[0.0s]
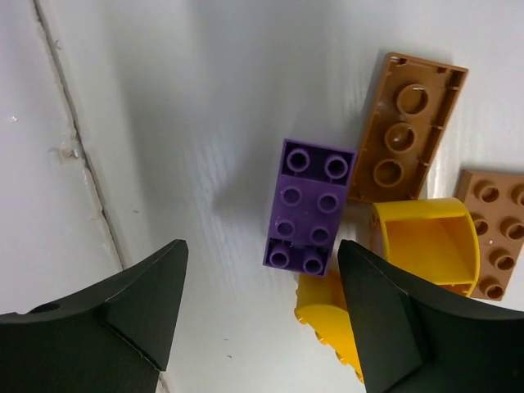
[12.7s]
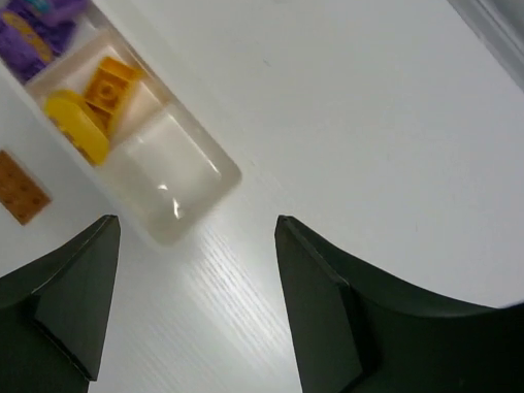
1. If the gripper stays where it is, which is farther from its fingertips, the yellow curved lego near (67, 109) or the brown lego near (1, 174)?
brown lego
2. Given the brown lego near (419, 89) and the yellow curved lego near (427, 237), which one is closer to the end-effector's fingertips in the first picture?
yellow curved lego
